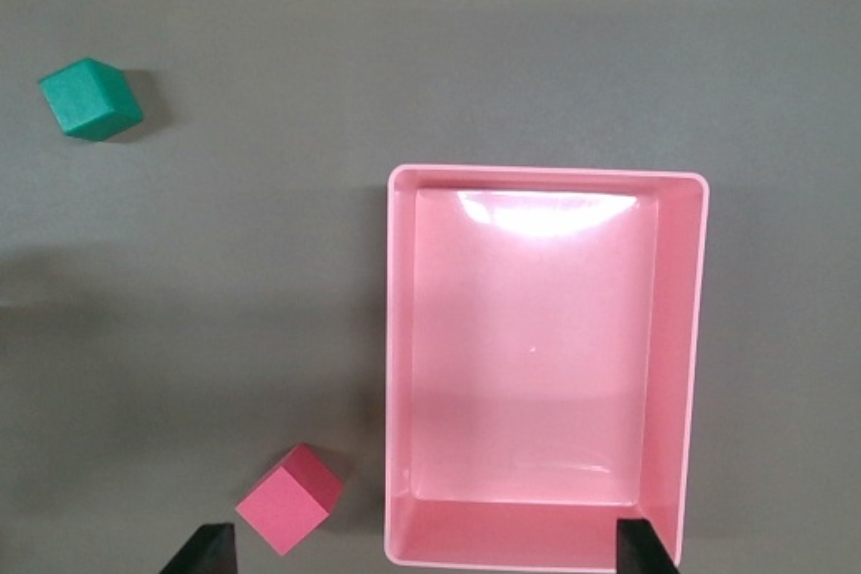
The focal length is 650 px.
Query: How far is the pink plastic rectangular bin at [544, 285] from where the fingertips are? Answer in a sentence.
Result: The gap from the gripper tips to the pink plastic rectangular bin is around 43 cm.
